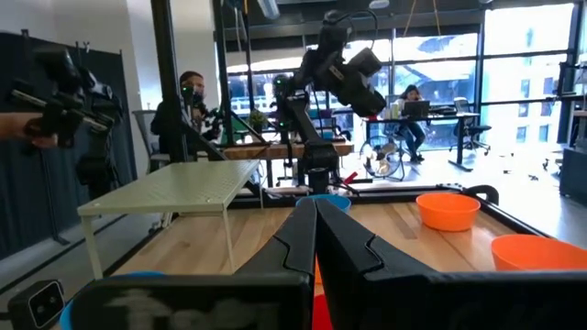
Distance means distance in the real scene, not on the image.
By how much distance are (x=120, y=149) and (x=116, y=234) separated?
1073 millimetres

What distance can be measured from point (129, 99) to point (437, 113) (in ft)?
12.240

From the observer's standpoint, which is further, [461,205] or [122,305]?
[461,205]

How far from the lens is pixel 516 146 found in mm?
4261

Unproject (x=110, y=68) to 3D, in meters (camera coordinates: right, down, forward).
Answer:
(-1.905, -1.007, 3.109)

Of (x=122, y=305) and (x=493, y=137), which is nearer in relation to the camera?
(x=122, y=305)

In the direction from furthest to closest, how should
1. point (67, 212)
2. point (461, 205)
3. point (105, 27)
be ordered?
point (105, 27), point (67, 212), point (461, 205)

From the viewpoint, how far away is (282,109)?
894 mm

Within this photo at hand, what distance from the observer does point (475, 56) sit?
4.139 meters

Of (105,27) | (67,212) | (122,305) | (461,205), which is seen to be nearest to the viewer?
(122,305)

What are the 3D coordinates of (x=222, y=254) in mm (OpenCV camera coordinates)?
(-127, 165, 547)

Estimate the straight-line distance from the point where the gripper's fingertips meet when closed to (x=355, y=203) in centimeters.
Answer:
68.4

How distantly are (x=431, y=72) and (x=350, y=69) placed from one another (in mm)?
4262

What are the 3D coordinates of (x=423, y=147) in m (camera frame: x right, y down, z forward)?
(1.902, -0.247, 4.317)

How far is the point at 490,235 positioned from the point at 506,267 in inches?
7.63

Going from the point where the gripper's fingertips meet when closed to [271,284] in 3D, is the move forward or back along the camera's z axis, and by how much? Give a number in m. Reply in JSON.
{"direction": "back", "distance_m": 0.073}

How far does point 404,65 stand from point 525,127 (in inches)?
76.85

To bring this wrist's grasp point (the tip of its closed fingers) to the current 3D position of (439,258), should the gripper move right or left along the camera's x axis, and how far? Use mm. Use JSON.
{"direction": "right", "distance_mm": 234}

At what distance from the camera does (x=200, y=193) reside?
46.1cm

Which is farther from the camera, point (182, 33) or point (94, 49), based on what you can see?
point (182, 33)

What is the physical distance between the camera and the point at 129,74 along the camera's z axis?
3.248m

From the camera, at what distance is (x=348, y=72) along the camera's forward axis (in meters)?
0.563

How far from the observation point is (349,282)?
0.069 m

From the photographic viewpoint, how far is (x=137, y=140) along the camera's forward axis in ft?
11.533

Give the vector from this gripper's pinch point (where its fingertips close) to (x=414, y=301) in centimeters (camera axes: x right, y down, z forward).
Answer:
(0.7, 0.1, -6.6)

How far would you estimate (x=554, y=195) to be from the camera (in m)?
3.103

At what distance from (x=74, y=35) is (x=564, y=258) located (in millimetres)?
4121
